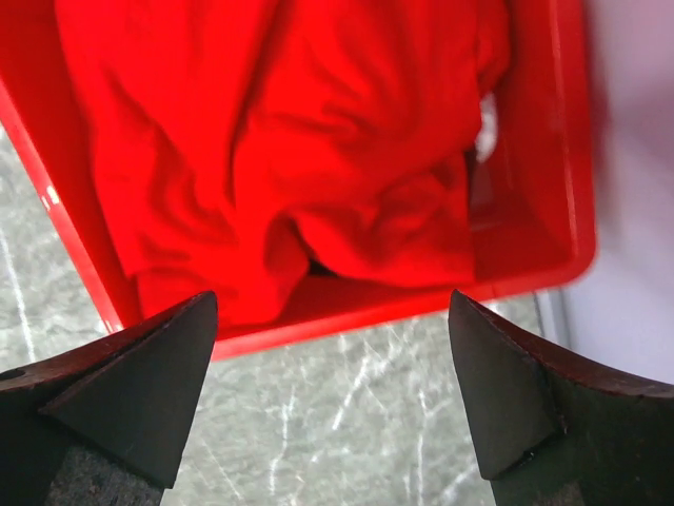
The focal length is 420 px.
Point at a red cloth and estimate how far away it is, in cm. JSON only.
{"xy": [272, 134], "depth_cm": 21.0}
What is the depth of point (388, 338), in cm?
33.8
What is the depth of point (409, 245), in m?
0.227
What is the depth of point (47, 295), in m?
0.340
